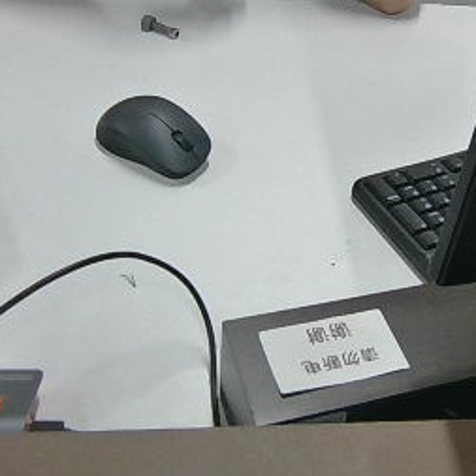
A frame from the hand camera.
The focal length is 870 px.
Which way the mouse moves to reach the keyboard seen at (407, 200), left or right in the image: right.
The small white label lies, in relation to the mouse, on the right side of it in the image.
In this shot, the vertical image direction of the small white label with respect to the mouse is down.
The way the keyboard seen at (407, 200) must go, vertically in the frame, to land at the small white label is down.
